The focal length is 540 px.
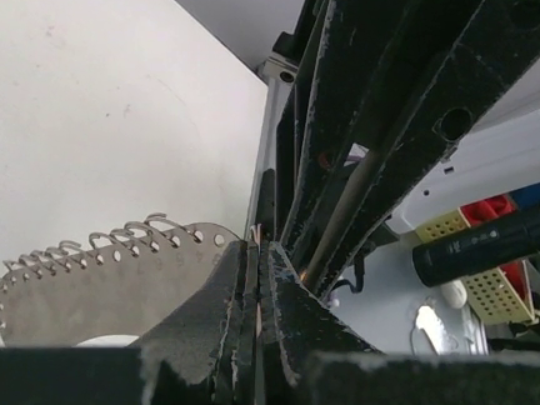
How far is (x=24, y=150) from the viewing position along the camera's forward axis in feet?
1.350

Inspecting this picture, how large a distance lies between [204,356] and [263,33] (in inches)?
28.09

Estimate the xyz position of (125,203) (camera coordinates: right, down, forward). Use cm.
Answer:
(-12.5, 0.0, 46.9)

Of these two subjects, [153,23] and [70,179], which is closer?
[70,179]

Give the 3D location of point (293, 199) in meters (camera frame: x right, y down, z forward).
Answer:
(0.007, -0.001, 0.163)

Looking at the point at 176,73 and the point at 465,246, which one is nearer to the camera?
the point at 176,73

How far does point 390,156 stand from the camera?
0.152 metres

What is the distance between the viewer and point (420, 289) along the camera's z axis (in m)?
0.853

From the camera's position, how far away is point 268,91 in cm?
72.5

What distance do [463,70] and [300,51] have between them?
0.243ft

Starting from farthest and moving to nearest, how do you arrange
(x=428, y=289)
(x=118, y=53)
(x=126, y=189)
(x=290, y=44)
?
(x=428, y=289) > (x=118, y=53) > (x=126, y=189) > (x=290, y=44)

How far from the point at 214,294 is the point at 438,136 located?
0.083 metres

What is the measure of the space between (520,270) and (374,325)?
0.478 meters

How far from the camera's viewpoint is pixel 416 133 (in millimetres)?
150

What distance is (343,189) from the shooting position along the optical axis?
16.2cm

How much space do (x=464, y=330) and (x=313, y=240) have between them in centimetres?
84.7

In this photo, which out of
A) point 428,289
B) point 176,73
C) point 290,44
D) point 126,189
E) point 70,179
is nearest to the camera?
point 290,44

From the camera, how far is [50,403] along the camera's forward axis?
0.104 ft

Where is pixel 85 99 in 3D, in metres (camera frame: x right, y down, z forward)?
(-0.164, -0.092, 0.479)

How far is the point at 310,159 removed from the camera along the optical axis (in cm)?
15.5

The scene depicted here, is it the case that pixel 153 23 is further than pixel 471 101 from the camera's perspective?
Yes

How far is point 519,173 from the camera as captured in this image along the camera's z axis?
43.6 cm

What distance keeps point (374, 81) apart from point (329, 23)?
0.065 feet
